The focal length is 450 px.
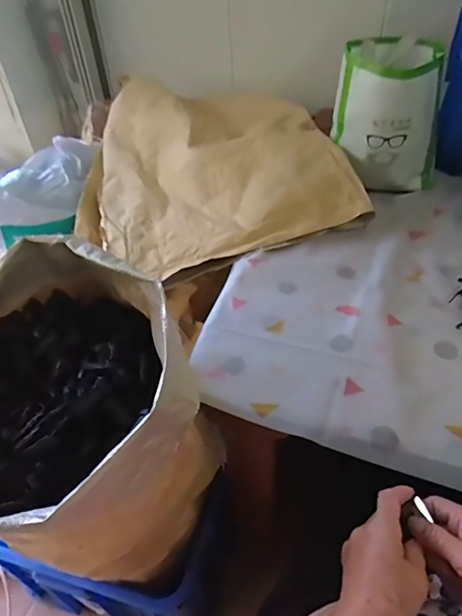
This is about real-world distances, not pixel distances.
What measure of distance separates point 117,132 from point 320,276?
61.9 centimetres

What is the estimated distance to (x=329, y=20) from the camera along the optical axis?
3.654 ft

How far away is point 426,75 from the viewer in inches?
26.93

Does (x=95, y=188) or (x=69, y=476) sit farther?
(x=95, y=188)

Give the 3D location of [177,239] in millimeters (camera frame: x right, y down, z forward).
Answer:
(-98, -127, 827)

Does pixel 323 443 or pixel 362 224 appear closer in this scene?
pixel 323 443

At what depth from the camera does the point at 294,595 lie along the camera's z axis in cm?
52.6

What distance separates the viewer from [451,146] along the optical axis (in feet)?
3.471

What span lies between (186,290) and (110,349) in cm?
46.4

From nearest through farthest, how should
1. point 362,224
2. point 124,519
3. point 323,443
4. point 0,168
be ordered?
point 124,519 < point 323,443 < point 362,224 < point 0,168

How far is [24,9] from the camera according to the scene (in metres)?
1.275

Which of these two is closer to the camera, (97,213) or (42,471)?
(42,471)

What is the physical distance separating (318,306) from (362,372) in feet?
0.474

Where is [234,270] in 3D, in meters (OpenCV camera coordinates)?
(0.006, -0.062, 0.745)

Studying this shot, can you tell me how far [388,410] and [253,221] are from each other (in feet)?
1.331

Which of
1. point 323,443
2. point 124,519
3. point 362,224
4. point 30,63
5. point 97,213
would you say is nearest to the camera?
point 124,519

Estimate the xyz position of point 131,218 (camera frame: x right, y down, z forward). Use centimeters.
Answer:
(-19.9, -18.0, 89.9)

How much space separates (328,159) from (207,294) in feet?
1.277

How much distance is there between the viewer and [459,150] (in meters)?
1.055

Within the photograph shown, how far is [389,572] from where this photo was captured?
366 mm

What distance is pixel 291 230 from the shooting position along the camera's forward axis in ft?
2.542

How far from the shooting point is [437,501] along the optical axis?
1.449ft

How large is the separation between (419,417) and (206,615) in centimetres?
59.7
